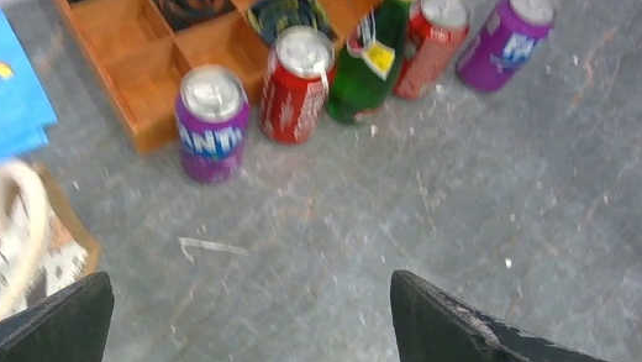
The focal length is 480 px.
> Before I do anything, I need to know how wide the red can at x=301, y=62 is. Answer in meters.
Best guess: 0.062 meters.
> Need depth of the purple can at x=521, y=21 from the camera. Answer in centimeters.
I'd estimate 49.2 centimeters.
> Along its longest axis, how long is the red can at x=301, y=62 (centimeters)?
I'd say 11.8 centimeters.
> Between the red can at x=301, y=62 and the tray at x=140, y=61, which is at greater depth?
It would be the tray.
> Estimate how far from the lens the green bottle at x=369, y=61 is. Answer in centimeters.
The camera is 45.4 centimeters from the green bottle at x=369, y=61.
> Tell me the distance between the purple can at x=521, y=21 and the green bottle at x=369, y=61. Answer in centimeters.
It comes to 17.9 centimeters.
